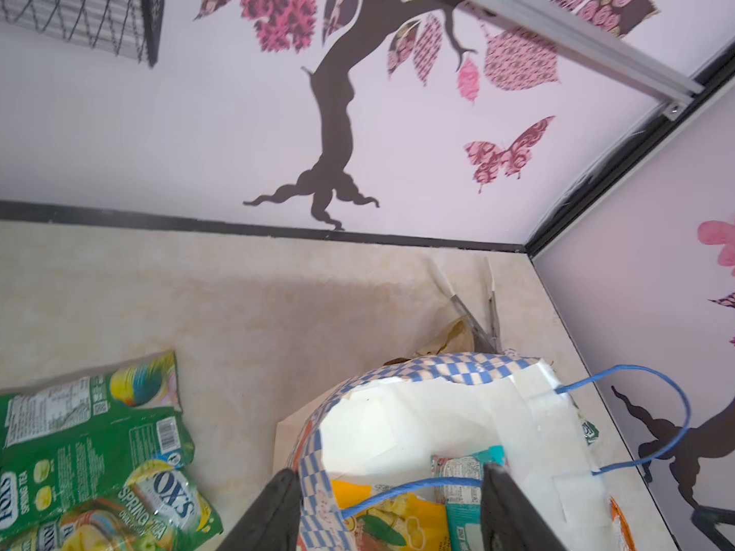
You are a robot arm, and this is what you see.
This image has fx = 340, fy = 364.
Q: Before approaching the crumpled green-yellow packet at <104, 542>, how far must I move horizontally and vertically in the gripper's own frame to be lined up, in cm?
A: left 26.1 cm / down 25.0 cm
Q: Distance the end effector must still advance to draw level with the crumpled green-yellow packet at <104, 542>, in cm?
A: about 12.9 cm
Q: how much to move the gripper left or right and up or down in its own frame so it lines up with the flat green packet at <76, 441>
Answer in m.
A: left 0.313 m / down 0.196 m
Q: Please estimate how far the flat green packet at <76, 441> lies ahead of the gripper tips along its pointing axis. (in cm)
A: about 19.1 cm
